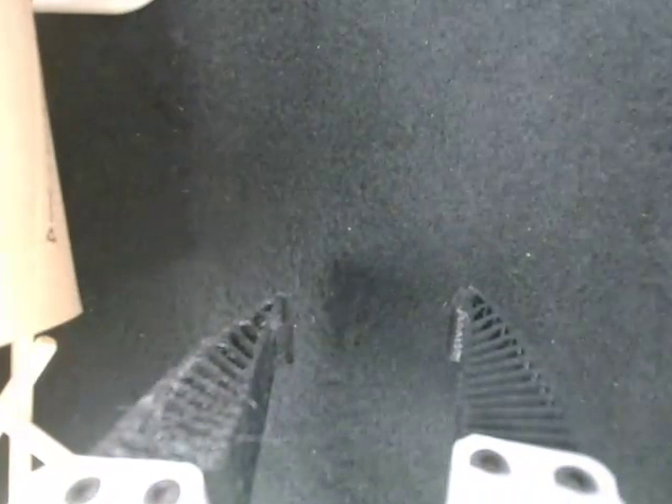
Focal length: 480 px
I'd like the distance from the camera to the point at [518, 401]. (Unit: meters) 0.091
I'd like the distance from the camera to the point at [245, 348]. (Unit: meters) 0.107
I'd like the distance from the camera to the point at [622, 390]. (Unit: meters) 0.144
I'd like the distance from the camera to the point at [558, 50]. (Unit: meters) 0.139
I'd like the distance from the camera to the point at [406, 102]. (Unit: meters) 0.140
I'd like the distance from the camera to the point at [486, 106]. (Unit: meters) 0.140
